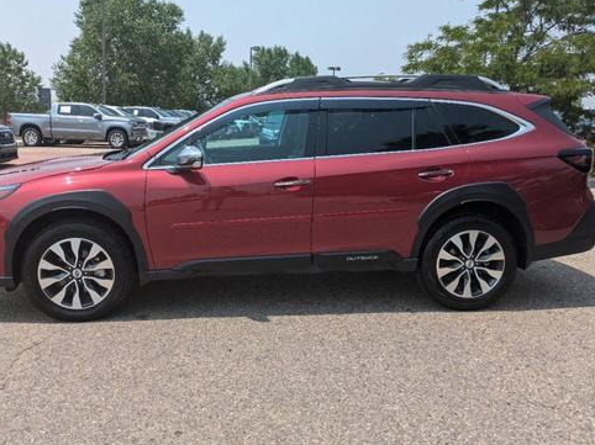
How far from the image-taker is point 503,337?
4.15 meters

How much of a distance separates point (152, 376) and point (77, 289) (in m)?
1.19

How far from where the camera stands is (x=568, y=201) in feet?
15.4

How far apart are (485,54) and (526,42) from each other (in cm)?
78

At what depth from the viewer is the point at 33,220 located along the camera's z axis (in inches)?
165

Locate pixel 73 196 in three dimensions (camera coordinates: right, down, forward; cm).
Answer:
(-158, -18, 418)

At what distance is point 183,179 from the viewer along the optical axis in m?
4.27

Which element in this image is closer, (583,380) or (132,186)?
(583,380)

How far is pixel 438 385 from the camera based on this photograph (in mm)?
3419

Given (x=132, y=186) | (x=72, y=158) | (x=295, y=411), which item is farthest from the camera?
(x=72, y=158)

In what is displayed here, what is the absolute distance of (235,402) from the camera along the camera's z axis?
3191 millimetres

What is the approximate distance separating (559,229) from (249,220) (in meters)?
2.38

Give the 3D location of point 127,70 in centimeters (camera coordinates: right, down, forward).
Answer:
(-1407, -1259, 4947)

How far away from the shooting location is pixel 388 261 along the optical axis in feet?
15.0

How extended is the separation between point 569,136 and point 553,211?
0.62 m

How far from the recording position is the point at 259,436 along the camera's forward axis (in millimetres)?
2868

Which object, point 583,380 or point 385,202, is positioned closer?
point 583,380

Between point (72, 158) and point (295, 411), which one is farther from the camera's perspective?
point (72, 158)

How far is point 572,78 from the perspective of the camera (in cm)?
1104

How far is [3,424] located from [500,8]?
1185 centimetres

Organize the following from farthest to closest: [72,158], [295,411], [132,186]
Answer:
[72,158] > [132,186] > [295,411]

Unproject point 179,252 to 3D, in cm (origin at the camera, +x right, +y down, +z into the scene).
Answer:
(-85, 21, 433)

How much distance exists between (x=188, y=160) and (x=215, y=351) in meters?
1.33
